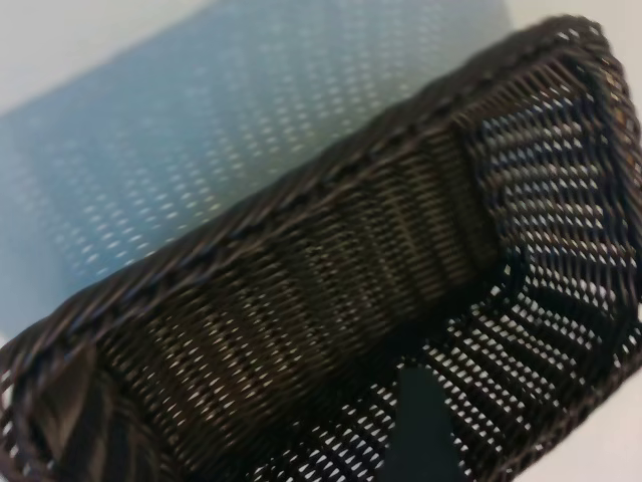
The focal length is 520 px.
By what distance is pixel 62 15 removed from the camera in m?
0.231

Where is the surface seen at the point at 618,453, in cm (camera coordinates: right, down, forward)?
(24.7, 19.2, 44.5)

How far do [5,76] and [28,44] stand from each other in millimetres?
17

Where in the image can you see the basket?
[331,261]

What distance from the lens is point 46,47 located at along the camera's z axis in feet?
0.761

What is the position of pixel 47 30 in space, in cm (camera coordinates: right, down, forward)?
(-12.3, -8.7, 23.0)

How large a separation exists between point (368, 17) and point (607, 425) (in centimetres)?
37.4

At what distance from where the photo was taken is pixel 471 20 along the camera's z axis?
31.0 cm

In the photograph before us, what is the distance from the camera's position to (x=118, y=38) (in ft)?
0.793

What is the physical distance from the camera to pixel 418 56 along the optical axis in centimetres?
30.3

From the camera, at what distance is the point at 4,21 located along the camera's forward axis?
0.731 feet

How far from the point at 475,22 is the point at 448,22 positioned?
19mm

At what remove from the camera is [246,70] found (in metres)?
0.267

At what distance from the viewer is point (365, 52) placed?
0.290 m
